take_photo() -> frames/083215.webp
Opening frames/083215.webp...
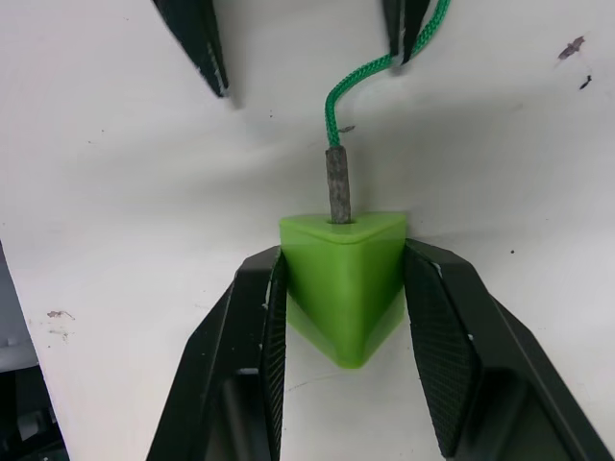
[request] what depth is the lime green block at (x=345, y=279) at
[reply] 3.0 inches
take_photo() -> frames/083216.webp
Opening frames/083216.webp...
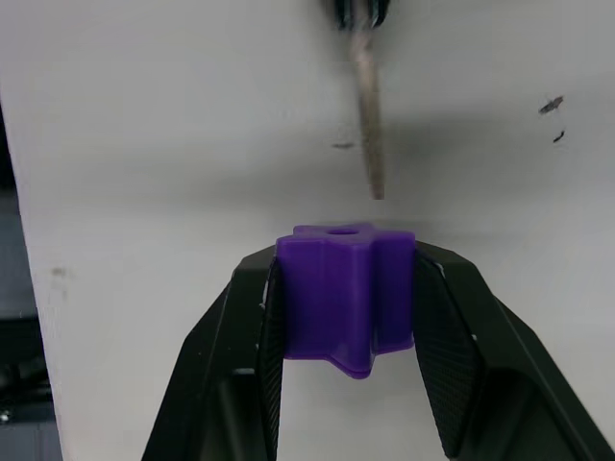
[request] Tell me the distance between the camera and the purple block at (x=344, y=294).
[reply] 3.1 inches
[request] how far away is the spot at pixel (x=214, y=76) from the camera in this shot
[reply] 4.5 inches
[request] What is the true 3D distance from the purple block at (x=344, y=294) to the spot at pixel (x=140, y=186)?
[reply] 3.0 inches
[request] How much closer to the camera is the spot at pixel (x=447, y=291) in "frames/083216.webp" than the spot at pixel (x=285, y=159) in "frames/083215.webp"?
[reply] 1.3 inches
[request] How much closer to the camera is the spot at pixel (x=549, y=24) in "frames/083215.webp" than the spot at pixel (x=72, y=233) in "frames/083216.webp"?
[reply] 1.1 inches
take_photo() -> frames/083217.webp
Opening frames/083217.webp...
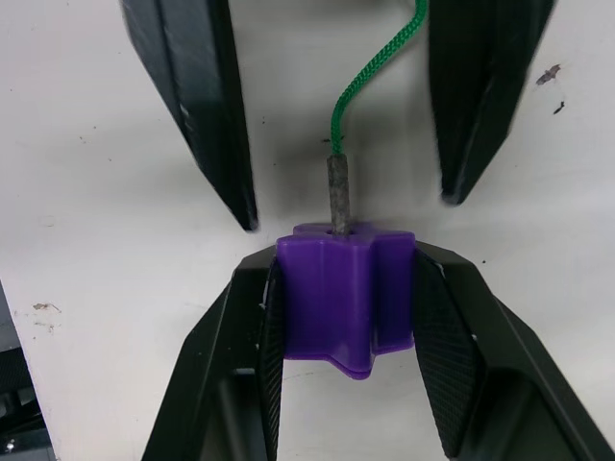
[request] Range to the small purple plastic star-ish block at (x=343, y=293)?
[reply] 3.1 inches
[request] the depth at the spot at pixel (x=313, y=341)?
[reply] 3.3 inches
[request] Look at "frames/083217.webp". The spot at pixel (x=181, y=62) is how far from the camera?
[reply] 2.4 inches
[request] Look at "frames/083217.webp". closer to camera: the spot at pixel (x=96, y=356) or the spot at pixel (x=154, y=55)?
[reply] The spot at pixel (x=154, y=55)
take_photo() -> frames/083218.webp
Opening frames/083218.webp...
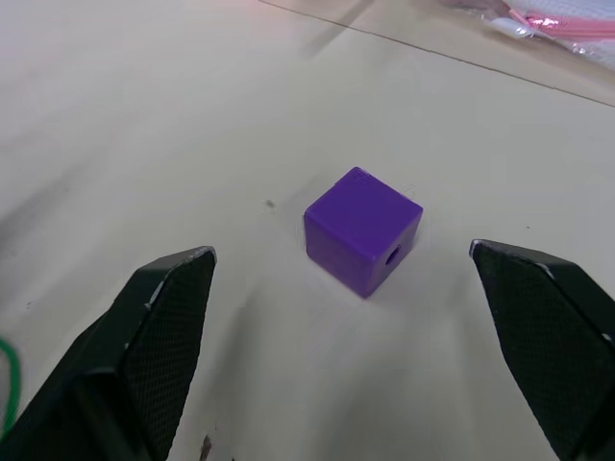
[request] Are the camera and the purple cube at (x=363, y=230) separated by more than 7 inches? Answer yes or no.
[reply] No
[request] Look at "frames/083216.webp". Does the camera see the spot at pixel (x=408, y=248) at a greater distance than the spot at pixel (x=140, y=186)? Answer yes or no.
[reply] No
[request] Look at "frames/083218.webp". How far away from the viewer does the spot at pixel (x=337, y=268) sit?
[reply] 5.2 inches
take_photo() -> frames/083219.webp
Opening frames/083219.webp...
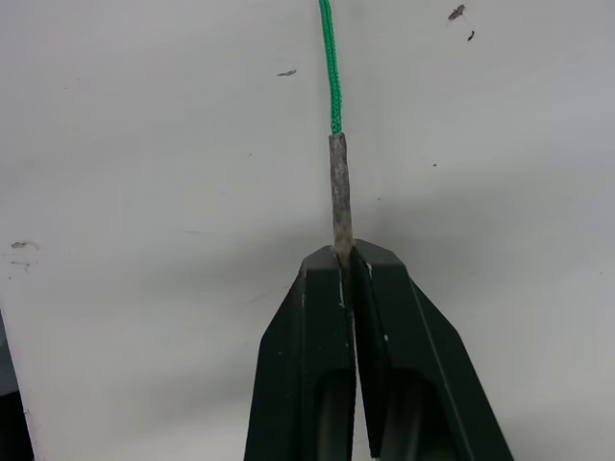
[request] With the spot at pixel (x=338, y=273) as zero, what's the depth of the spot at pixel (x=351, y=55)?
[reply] 1.8 inches
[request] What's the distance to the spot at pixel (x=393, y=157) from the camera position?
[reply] 4.6 inches
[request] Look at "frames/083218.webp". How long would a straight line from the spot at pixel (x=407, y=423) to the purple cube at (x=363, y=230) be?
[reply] 2.2 inches
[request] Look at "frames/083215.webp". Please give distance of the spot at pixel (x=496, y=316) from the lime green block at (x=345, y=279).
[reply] 1.1 inches
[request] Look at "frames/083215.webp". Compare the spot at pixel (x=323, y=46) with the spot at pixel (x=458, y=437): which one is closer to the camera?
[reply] The spot at pixel (x=458, y=437)
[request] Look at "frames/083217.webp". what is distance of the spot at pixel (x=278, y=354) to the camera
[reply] 3.0 inches
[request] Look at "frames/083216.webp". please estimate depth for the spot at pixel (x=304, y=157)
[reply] 4.4 inches
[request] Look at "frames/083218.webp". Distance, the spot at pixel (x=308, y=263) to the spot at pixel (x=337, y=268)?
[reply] 0.6 inches
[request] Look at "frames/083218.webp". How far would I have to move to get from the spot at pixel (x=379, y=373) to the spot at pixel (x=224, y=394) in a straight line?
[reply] 1.9 inches
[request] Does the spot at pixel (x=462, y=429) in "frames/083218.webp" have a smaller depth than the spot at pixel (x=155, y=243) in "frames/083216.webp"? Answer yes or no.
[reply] Yes
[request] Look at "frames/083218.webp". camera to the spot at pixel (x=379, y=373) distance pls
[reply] 4.6 inches
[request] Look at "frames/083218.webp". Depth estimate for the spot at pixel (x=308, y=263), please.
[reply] 5.7 inches
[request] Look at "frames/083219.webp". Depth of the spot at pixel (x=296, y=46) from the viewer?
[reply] 4.8 inches
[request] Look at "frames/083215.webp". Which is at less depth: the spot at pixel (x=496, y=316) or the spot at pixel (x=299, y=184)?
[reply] The spot at pixel (x=496, y=316)
